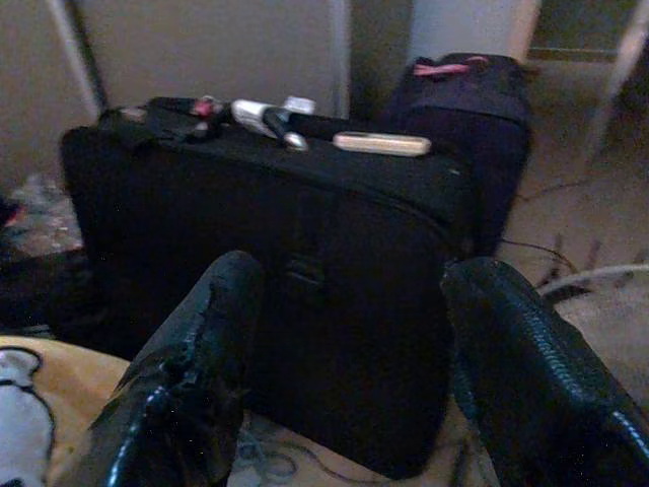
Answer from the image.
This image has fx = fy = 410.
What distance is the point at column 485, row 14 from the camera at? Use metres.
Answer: The camera is 1.011 metres from the point at column 485, row 14.
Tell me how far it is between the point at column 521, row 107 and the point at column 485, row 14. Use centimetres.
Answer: Around 55.4 centimetres, point to point.
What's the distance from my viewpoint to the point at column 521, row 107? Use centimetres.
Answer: 60.2 centimetres, roughly.
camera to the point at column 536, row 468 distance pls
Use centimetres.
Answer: I'd say 6.4 centimetres.
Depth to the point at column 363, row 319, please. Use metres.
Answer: It's roughly 0.510 metres from the lens.
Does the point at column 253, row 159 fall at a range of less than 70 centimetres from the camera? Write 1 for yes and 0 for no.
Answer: 1
